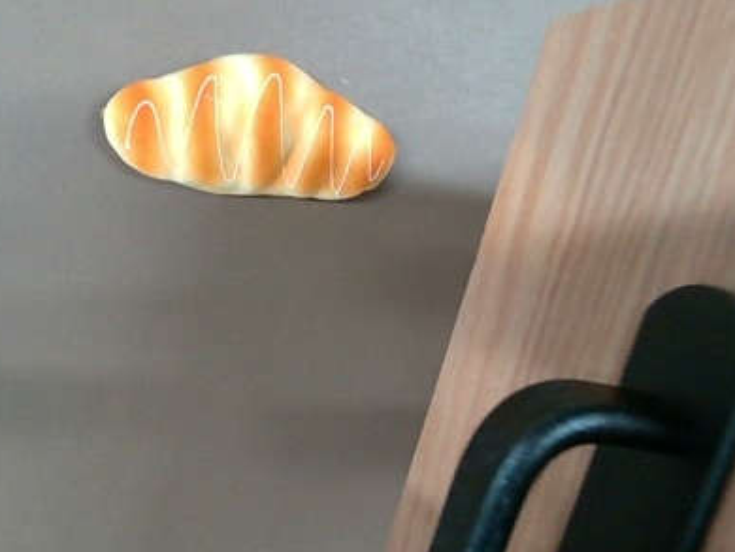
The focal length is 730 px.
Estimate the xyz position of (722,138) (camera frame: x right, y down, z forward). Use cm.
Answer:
(6.7, -2.6, 14.9)

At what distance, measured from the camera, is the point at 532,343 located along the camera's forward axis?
185mm

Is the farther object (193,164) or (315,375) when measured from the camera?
(315,375)

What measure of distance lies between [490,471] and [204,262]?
0.857 feet

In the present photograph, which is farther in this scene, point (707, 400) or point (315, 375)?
point (315, 375)

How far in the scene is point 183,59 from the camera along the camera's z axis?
0.339 m

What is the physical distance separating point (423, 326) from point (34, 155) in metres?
0.214

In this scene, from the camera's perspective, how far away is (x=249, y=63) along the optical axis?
1.050 ft

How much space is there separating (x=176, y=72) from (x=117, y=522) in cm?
23.5

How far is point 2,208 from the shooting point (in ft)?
1.079

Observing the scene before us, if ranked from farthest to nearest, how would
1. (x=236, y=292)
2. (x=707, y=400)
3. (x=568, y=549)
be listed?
(x=236, y=292)
(x=568, y=549)
(x=707, y=400)

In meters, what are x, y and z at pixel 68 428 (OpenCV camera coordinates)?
(-0.154, 0.079, 0.358)

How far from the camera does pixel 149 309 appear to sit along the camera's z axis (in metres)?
0.357

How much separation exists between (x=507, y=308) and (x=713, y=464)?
7.6 centimetres

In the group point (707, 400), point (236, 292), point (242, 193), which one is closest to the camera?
point (707, 400)

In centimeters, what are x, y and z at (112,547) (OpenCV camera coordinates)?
(-13.8, 14.7, 37.6)

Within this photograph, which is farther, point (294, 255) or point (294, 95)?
point (294, 255)

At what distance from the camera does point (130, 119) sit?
0.309m

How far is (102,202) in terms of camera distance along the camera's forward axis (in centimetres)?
34.1

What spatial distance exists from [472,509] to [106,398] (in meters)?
0.282

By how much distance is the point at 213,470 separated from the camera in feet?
1.256

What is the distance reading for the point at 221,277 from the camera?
0.363m

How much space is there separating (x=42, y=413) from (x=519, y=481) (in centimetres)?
30.1
